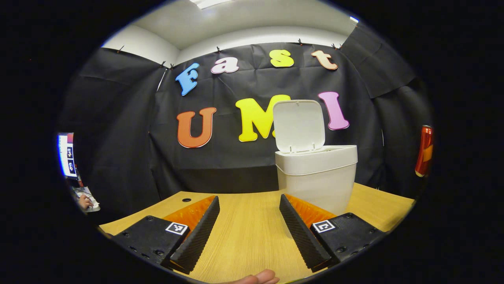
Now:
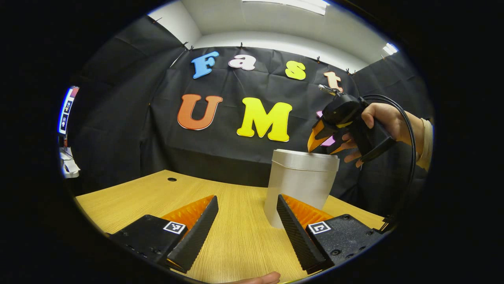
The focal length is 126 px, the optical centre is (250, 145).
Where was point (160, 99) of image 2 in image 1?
[157, 124]
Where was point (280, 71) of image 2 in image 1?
[266, 63]
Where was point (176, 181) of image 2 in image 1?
[191, 200]
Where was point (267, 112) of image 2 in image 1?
[264, 109]
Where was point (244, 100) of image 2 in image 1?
[237, 104]
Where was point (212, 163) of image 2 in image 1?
[223, 176]
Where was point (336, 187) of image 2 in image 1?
[362, 171]
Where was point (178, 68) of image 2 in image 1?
[165, 89]
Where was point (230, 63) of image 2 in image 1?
[212, 70]
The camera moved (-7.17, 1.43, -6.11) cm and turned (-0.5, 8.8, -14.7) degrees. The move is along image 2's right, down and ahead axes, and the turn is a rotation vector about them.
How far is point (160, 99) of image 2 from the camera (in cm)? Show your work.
Same point in image 1: (157, 124)
Lens distortion: too large to triangulate
Depth ≈ 68.7 cm
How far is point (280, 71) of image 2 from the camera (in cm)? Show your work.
Same point in image 1: (266, 63)
Lens distortion: too large to triangulate
Depth ≈ 83.4 cm
